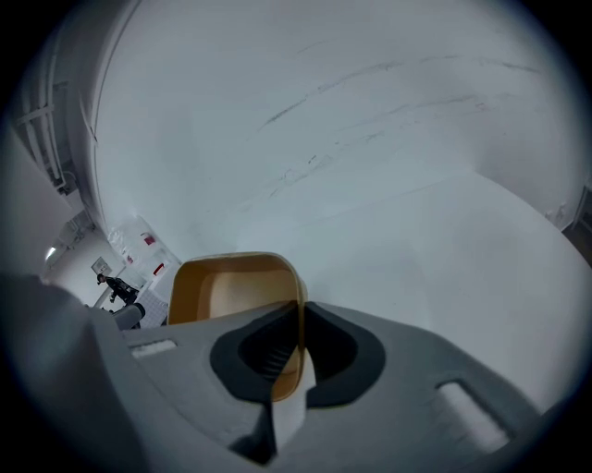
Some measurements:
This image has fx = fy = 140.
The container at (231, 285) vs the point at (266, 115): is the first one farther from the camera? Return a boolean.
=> false
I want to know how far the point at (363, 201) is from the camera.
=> about 37 centimeters
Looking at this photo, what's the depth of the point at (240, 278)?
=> about 16 centimeters
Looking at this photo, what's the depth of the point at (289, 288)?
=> about 14 centimeters
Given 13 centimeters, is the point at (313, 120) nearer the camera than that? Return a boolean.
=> false
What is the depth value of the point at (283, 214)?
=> about 46 centimeters
